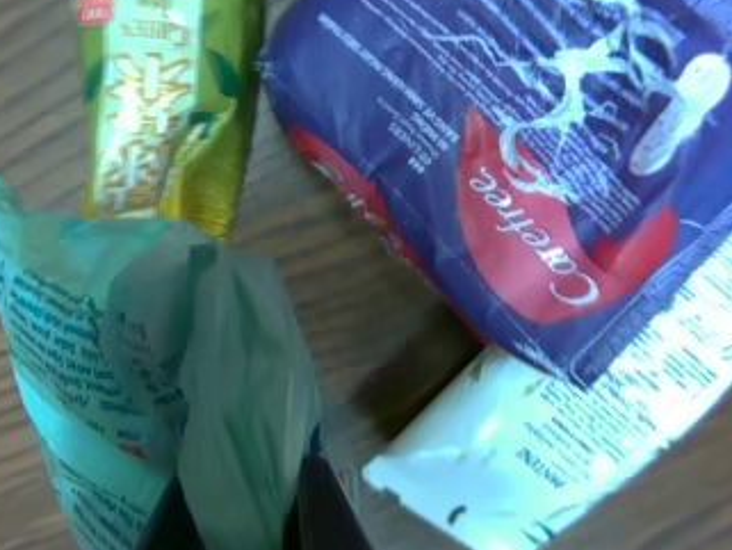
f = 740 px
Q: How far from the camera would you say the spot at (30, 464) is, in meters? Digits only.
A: 0.254
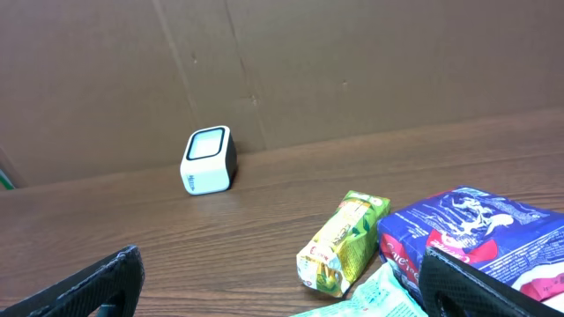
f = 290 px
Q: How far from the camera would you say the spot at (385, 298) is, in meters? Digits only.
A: 0.239
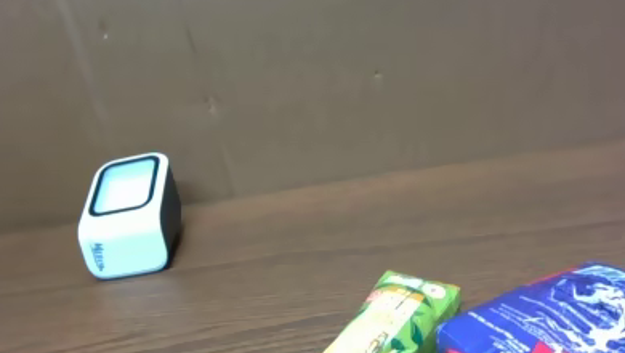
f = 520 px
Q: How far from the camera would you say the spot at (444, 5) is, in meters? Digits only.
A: 0.549
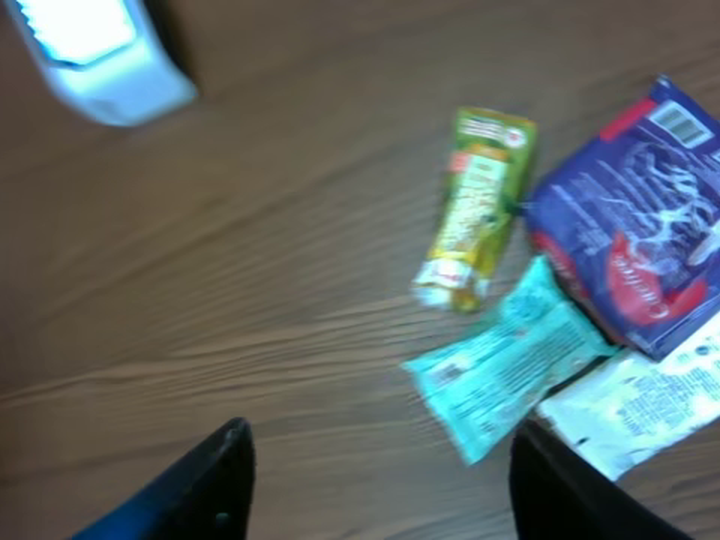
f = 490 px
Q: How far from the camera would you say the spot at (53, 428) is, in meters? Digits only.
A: 0.453
